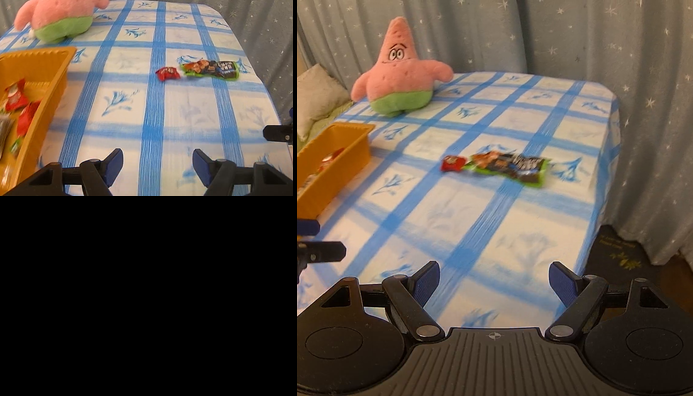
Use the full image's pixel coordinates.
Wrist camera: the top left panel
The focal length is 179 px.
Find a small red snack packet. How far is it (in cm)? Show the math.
Location: (168, 73)
Edges: (156, 75), (178, 72)
Size in pixels = √((178 - 156)² + (75 - 72)²) = 22 px
Actual size ≈ 3.9 cm
Depth = focal length × actual size / size in pixels = 179 × 3.9 / 22 = 31.7 cm
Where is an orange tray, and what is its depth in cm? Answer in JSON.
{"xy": [50, 91], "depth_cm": 20.4}
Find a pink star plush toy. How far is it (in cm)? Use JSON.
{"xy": [62, 7], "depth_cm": 30.0}
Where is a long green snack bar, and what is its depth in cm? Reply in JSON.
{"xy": [211, 69], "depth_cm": 30.9}
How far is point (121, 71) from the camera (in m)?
0.320
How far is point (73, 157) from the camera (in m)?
0.217
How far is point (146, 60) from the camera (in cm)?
34.2
